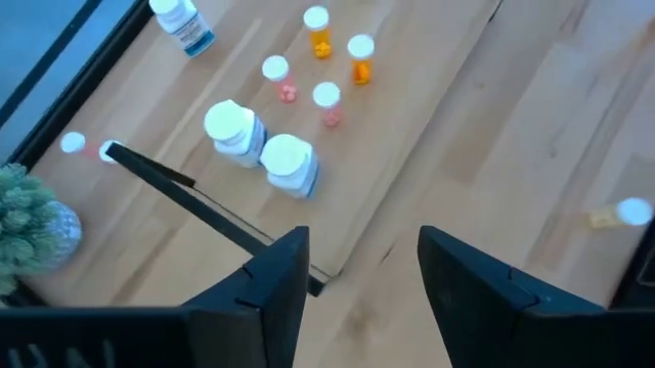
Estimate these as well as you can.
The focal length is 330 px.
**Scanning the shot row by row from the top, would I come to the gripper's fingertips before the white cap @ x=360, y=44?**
No

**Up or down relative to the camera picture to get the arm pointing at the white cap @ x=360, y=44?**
Up

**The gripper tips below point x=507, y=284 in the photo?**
No

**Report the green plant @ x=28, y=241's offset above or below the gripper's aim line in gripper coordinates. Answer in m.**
Down by 0.119 m

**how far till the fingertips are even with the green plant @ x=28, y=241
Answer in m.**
0.210 m

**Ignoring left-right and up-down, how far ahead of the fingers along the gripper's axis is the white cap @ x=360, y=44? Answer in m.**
0.272 m

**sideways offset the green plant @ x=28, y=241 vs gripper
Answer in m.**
Left by 0.333 m

